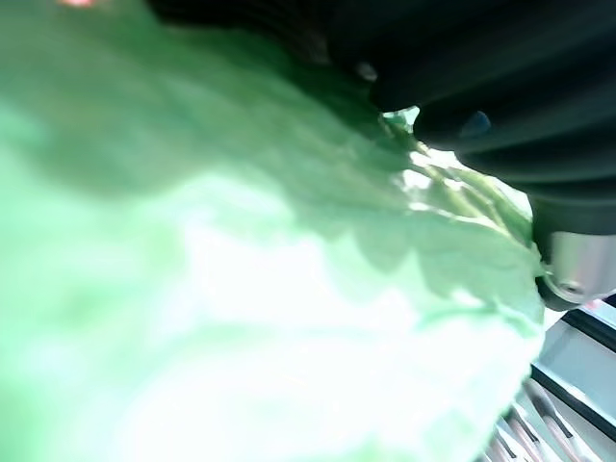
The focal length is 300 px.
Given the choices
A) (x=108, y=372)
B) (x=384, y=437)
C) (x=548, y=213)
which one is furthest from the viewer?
(x=548, y=213)

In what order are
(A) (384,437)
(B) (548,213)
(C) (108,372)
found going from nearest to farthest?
(C) (108,372), (A) (384,437), (B) (548,213)

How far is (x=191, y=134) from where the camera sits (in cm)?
6.5

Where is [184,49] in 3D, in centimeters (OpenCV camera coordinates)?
(-2.9, -4.5, 6.7)

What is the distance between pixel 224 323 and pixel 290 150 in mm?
43

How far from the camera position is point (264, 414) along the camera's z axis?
0.062 m

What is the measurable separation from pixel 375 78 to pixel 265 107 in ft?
0.090

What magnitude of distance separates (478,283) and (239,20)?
0.100 m

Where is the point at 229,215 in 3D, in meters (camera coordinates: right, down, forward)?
(-0.018, -0.007, 0.065)

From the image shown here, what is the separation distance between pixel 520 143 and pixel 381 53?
0.037 meters

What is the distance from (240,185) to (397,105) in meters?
0.041

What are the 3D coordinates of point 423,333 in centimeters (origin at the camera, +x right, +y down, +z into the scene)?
(3.0, 2.3, 8.2)

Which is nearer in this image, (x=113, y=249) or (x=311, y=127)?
(x=113, y=249)

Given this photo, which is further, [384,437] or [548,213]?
[548,213]

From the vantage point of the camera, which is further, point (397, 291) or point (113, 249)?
point (397, 291)

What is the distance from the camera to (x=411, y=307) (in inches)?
3.20

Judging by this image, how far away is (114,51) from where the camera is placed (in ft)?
0.202

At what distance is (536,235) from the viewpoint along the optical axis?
0.460ft

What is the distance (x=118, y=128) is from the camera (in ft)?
0.197

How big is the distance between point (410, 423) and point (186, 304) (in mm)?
64

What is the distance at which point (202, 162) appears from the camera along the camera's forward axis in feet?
0.213

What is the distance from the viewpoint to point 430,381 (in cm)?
8.3

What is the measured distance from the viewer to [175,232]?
0.197 feet
